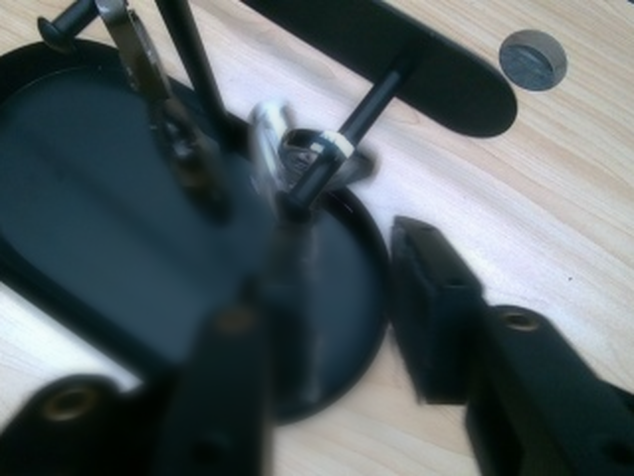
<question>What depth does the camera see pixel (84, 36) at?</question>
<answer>299 mm</answer>
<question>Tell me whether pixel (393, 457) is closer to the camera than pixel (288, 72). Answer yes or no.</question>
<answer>yes</answer>
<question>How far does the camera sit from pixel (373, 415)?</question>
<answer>258 mm</answer>
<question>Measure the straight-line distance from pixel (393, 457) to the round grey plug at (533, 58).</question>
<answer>288 mm</answer>
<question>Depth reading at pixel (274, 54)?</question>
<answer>301 mm</answer>
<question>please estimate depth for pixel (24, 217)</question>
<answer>274 mm</answer>
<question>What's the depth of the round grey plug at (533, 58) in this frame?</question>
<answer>310 mm</answer>
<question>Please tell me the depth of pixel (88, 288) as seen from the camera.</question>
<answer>266 mm</answer>
